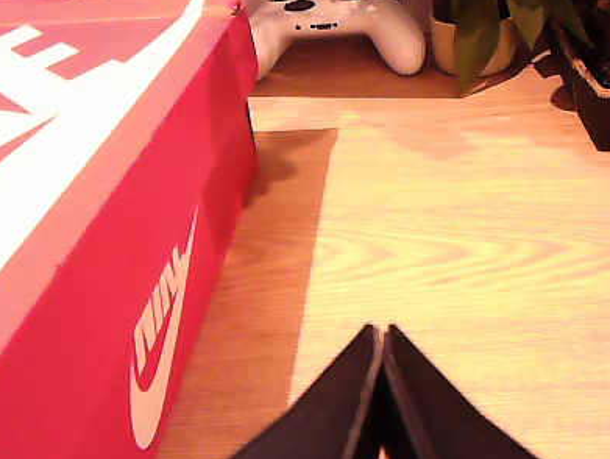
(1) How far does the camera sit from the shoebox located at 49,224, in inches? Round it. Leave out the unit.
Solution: 9
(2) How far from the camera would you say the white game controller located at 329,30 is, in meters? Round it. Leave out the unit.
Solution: 0.57
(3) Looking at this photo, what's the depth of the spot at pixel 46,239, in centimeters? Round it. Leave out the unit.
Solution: 21
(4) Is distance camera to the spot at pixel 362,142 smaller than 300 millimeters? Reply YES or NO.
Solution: NO
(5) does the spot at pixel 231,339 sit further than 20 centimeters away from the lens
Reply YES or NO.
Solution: YES
